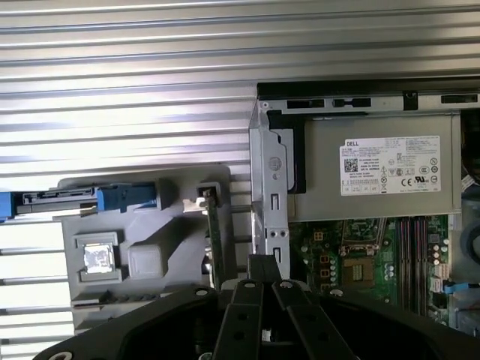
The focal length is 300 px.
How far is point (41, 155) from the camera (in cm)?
37.6
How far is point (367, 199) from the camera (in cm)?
22.5
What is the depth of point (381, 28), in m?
0.368
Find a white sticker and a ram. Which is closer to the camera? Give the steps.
White sticker: pixel (391, 165), depth ≈ 22.4 cm
Ram: pixel (212, 241), depth ≈ 30.2 cm
Depths: 22.4 < 30.2
Closer: white sticker
